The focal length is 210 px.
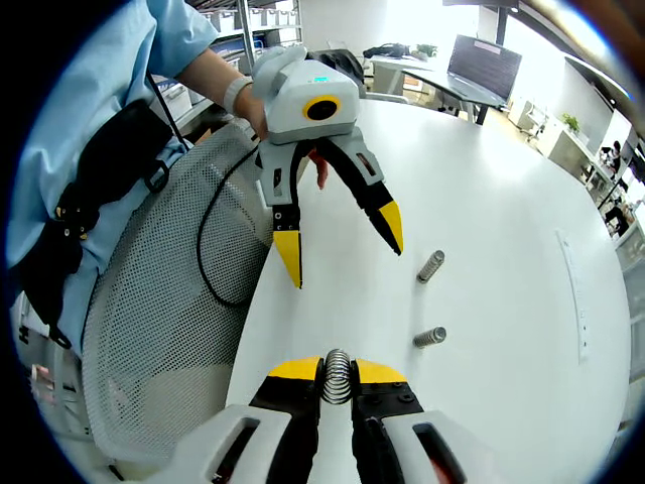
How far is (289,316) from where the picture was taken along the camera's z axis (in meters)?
0.235

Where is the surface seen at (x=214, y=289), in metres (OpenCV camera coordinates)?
(-0.150, 0.043, 0.241)

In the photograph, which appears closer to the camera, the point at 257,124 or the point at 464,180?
the point at 257,124

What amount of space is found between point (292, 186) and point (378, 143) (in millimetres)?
322

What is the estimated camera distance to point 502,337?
201mm

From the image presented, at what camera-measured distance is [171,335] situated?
184 mm

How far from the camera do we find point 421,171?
1.163 ft

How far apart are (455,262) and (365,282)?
0.131 m

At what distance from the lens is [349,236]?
287mm

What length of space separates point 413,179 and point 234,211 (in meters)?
0.298

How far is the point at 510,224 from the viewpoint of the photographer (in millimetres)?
290

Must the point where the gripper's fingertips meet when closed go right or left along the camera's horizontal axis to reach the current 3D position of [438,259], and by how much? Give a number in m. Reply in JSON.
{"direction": "right", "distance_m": 0.106}

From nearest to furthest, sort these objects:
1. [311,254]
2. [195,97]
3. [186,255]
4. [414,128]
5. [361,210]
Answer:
[186,255] → [311,254] → [361,210] → [414,128] → [195,97]

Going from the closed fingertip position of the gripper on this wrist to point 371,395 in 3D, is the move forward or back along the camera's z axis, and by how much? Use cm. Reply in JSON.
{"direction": "back", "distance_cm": 5.4}

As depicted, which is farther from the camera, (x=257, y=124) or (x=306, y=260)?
(x=306, y=260)

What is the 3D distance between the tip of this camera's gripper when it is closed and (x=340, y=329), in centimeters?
10.2

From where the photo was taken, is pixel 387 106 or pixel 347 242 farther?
pixel 387 106

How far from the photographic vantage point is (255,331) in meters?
0.227

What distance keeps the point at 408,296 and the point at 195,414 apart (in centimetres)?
30.6

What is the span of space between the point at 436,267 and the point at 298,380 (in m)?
0.190

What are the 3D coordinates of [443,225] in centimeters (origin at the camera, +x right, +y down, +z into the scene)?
(16.9, -4.7, 29.1)

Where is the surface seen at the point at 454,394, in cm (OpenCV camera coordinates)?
(13.8, 15.7, 17.6)

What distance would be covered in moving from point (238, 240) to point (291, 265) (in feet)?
0.476

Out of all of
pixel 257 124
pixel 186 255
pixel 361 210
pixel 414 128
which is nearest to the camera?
pixel 257 124

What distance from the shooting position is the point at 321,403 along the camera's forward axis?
185mm

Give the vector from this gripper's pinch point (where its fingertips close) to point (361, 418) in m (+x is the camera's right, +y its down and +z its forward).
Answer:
(0.006, -0.004, -0.066)

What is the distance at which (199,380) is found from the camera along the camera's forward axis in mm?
192
